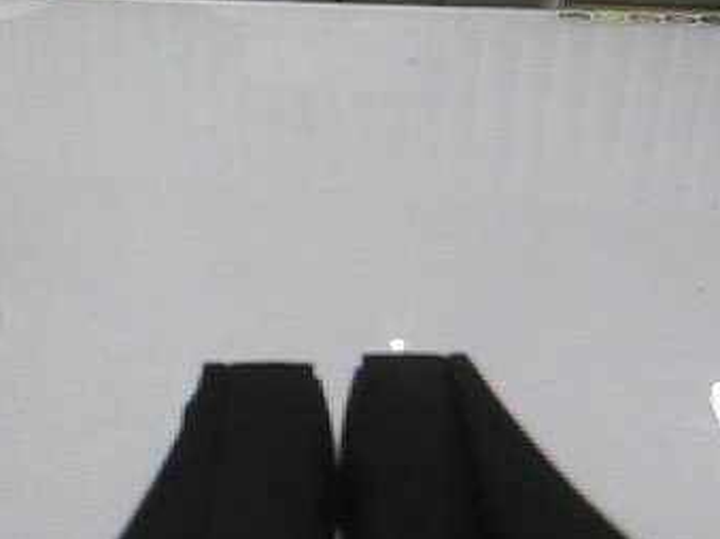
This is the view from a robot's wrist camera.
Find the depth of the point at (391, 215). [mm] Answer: I'd estimate 545 millimeters.
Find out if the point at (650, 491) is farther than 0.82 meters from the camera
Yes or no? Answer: no
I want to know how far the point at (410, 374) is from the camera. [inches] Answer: Estimated at 4.6 inches.
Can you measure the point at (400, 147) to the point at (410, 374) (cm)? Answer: Approximately 50.7 centimeters.
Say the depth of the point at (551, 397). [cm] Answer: I'd estimate 42.5 centimeters.
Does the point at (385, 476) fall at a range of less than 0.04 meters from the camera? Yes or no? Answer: no
